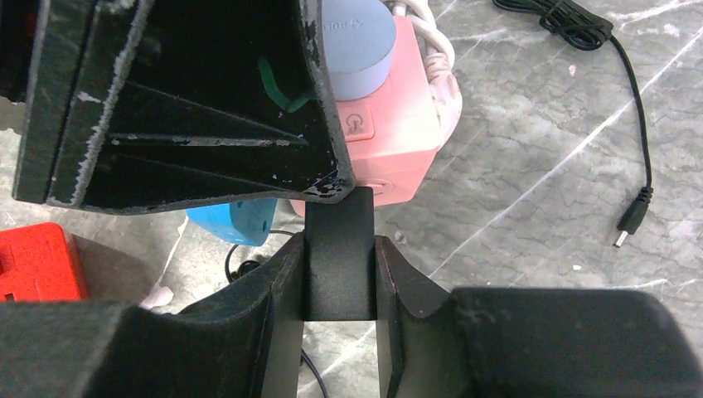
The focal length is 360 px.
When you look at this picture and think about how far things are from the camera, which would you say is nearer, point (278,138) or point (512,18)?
point (278,138)
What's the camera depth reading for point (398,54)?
~13.0 cm
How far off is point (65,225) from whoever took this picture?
~21.8 cm
